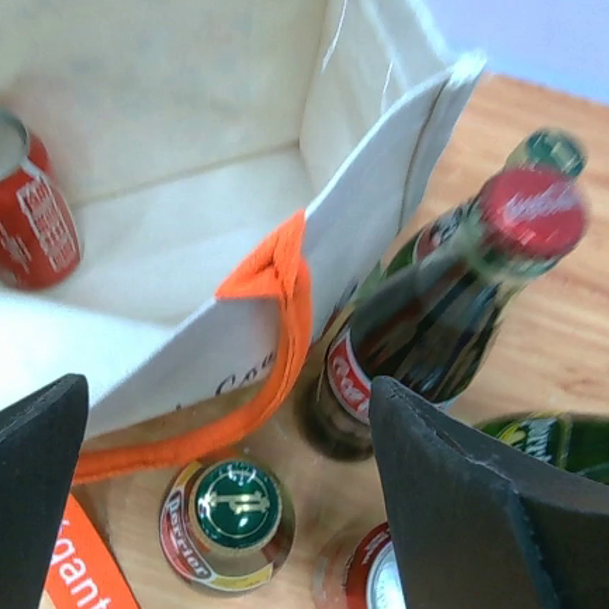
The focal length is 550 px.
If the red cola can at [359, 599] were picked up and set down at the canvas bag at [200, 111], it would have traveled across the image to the left.
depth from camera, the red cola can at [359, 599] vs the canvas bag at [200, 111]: closer
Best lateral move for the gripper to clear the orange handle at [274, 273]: left.
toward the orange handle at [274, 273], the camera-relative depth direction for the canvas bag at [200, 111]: closer
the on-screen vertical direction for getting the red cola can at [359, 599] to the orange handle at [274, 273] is up
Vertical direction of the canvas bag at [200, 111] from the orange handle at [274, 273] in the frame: up
